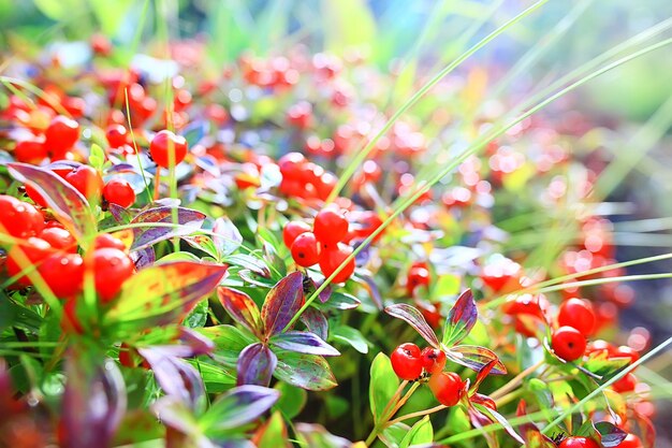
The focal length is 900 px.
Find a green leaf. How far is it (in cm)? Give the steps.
Position in the image: (381, 385)
Opposite edges: (377, 422), (384, 353)
Span in pixels = √((384 - 377)² + (422 - 353)²) = 69 px
Actual span ≈ 1.4 cm
Depth = focal length × actual span / span in pixels = 900 × 1.4 / 69 = 18.3 cm
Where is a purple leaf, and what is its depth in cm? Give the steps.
Position in the image: (164, 293)
Opposite edges: (106, 317), (225, 266)
Span in pixels = √((225 - 106)² + (317 - 266)²) = 129 px
Actual span ≈ 2.2 cm
Depth = focal length × actual span / span in pixels = 900 × 2.2 / 129 = 15.3 cm
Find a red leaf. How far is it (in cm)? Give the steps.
Position in the image: (282, 303)
Opposite edges: (266, 334), (300, 272)
Span in pixels = √((300 - 266)² + (334 - 272)²) = 71 px
Actual span ≈ 1.4 cm
Depth = focal length × actual span / span in pixels = 900 × 1.4 / 71 = 17.7 cm
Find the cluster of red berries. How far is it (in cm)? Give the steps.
Position in the image: (321, 243)
Opposite edges: (291, 221), (353, 271)
Span in pixels = √((353 - 291)² + (271 - 221)²) = 80 px
Actual span ≈ 1.6 cm
Depth = focal length × actual span / span in pixels = 900 × 1.6 / 80 = 18.0 cm
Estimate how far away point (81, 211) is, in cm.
16.2
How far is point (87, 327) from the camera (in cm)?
14.8
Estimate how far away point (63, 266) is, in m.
0.150
